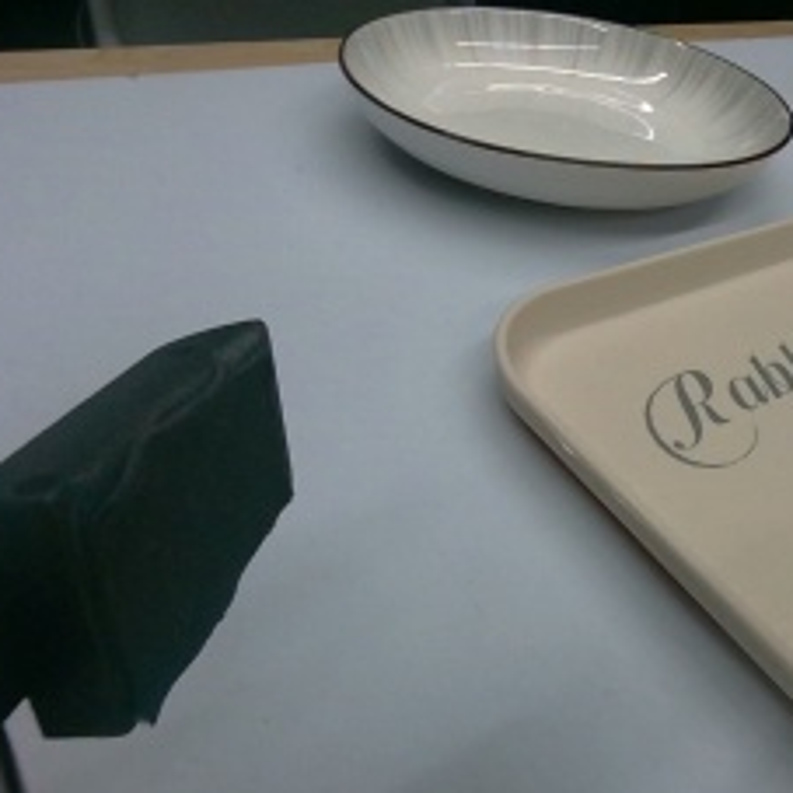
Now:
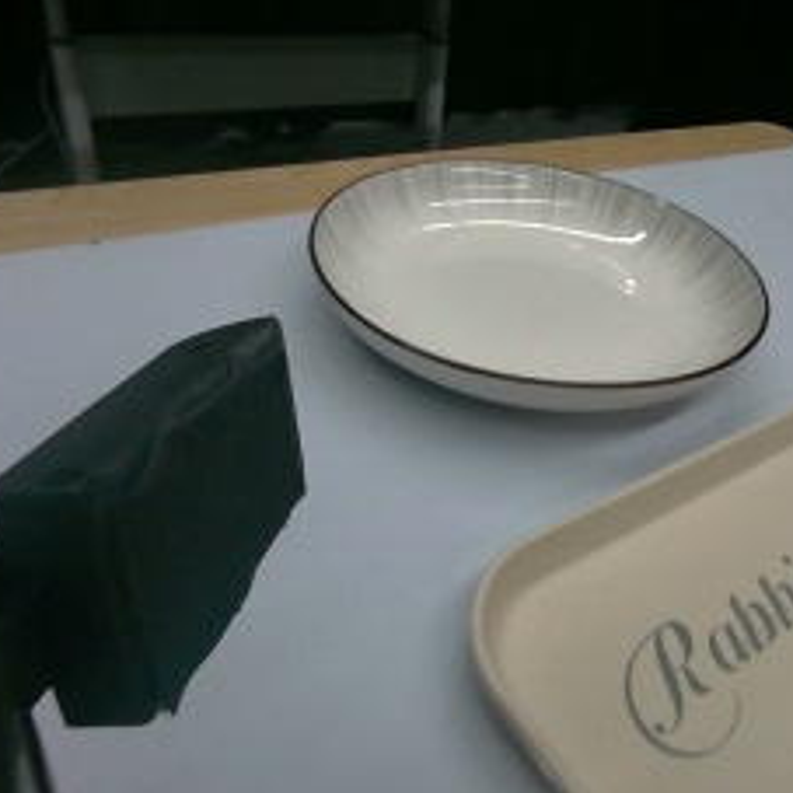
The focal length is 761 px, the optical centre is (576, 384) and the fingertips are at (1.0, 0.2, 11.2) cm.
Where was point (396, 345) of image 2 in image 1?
[423, 132]
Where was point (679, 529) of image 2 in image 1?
[701, 304]
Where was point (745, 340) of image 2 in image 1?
[770, 145]
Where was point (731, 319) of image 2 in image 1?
[757, 140]
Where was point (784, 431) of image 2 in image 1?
out of view
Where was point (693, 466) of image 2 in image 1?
[716, 247]
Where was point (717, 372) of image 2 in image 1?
[741, 163]
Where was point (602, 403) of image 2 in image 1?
[627, 195]
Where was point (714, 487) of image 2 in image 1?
[737, 275]
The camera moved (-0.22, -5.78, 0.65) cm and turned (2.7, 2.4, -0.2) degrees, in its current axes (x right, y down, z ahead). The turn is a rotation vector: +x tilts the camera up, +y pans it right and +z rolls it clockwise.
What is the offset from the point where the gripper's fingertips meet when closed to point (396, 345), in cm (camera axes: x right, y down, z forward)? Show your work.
In image 1: (423, 132)
Lens distortion: small
Corrected for the turn = (423, 132) rotated by (-2.7, -2.4, 0.2) degrees = (393, 169)
Disparity in y = 169 - 345 = -176 px
Pixels from centre = 169 - 384 = -215 px
Depth = (focal length * move down - pixels from centre * move ahead) / disparity = (761 * (-5.78) - (-215) * 0.65) / (-176) = (-4398.58 - (-139.75)) / (-176) = -4258.83 / (-176) = 24.2 cm
Right of the camera = (x - centre x) * depth / focal length = (396 - 576) * 24.2 / 761 = -5.7 cm
Down from the camera = (y - centre y) * depth / focal length = (345 - 384) * 24.2 / 761 = -1.2 cm
From the fingertips = (right, down, depth) - fingertips = (-5.7, -1.2, 24.2) - (1.0, 0.2, 11.2) = (-6.7, -1.4, 13.0) cm
If I closed now, would that point be between the fingertips? no
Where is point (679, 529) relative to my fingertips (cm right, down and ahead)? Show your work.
In image 1: (701, 304)
Lens distortion: small
Corrected for the turn = (701, 304) rotated by (-2.7, -2.4, 0.2) degrees = (668, 341)
Disparity in y = 341 - 529 = -188 px
Pixels from centre = 341 - 384 = -43 px
Depth = (focal length * move down - pixels from centre * move ahead) / disparity = (761 * (-5.78) - (-43) * 0.65) / (-188) = (-4398.58 - (-27.95)) / (-188) = -4370.63 / (-188) = 23.2 cm
Right of the camera = (x - centre x) * depth / focal length = (679 - 576) * 23.2 / 761 = 3.1 cm
Down from the camera = (y - centre y) * depth / focal length = (529 - 384) * 23.2 / 761 = 4.4 cm
From the fingertips = (right, down, depth) - fingertips = (3.1, 4.4, 23.2) - (1.0, 0.2, 11.2) = (2.1, 4.2, 12.0) cm
If I closed now, would that point be between the fingertips? no
